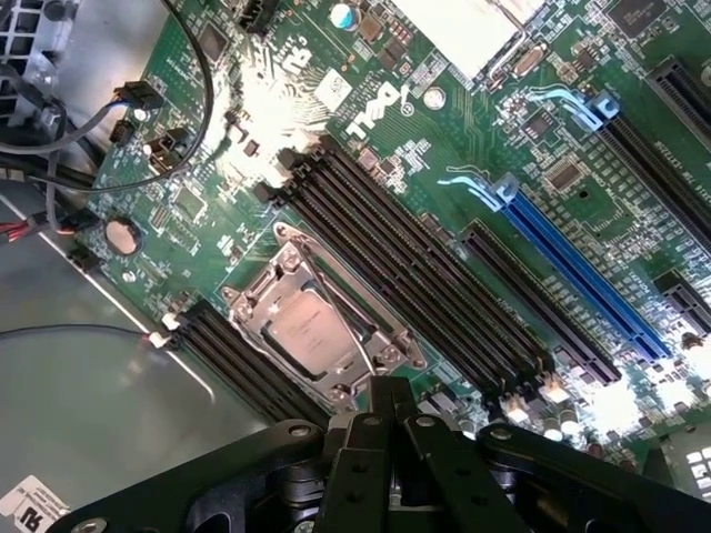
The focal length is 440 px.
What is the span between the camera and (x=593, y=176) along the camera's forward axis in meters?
0.162

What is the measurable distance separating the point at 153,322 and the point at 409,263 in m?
0.178

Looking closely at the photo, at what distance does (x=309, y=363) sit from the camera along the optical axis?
23.9 centimetres

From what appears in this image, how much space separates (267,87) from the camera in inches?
7.40

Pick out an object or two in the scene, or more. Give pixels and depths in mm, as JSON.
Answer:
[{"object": "cpu", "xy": [308, 333], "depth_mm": 229}, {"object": "green motherboard", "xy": [222, 222], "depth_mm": 227}]

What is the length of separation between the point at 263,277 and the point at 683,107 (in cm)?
18.4

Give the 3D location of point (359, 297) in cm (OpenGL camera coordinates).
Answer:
(0.2, -1.3, -21.5)

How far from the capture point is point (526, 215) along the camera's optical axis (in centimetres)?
16.6

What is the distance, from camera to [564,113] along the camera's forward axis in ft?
0.514

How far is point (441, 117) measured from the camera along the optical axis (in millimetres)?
171

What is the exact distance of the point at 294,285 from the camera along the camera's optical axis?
219 millimetres

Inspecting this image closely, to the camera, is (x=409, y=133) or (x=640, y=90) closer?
(x=640, y=90)

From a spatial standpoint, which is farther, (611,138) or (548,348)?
(548,348)

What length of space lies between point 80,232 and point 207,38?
135 mm

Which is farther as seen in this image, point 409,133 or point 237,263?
point 237,263

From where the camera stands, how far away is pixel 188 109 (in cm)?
20.5

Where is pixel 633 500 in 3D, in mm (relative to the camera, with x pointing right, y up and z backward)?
(50, -41, -77)

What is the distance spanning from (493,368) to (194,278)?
16.9cm
